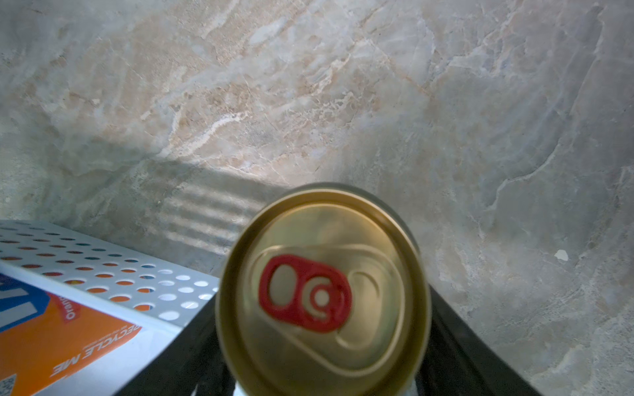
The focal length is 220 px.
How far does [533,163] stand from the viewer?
0.175m

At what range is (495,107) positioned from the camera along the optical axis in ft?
0.603

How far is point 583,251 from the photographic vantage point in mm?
162

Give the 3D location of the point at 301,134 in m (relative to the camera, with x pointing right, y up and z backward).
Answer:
(-0.017, 0.050, -0.195)

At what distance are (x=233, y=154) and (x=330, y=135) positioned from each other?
8.7 cm

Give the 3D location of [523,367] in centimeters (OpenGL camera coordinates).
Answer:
(13.9, -11.1, -15.3)

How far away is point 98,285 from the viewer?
0.136 m

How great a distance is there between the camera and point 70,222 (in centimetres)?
19.9

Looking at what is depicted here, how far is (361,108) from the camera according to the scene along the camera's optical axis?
0.636ft

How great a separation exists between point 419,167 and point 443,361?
140mm

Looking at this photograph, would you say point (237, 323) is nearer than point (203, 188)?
Yes

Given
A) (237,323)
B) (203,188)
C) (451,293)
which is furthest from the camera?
(203,188)

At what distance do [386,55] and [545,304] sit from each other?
0.716 ft

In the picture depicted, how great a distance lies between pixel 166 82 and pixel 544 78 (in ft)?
1.100

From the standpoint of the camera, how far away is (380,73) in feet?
0.646

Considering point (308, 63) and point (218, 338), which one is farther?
point (308, 63)

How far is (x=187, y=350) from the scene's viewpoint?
0.067 meters
